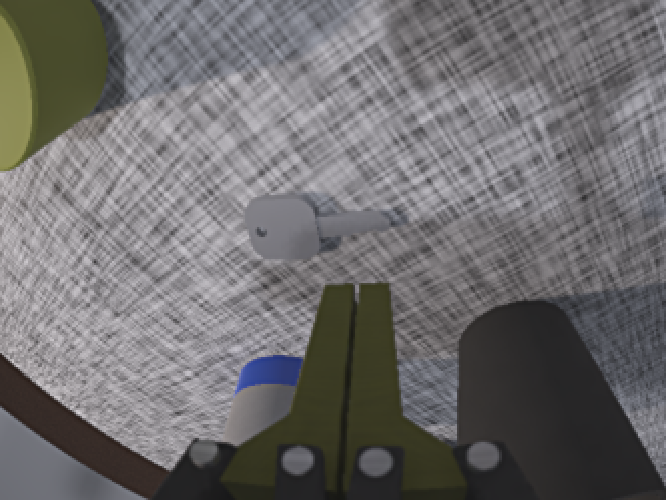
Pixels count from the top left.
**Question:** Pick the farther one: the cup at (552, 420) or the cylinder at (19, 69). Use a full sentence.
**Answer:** Of the cup at (552, 420) and the cylinder at (19, 69), the one sitting further away is the cup.

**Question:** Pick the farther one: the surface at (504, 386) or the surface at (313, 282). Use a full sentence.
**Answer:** Of the surface at (504, 386) and the surface at (313, 282), the one sitting further away is the surface at (313, 282).

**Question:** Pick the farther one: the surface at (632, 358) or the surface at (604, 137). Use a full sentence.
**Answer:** Of the surface at (632, 358) and the surface at (604, 137), the one sitting further away is the surface at (632, 358).

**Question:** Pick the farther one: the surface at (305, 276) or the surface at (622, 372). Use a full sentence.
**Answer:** Of the surface at (305, 276) and the surface at (622, 372), the one sitting further away is the surface at (622, 372).

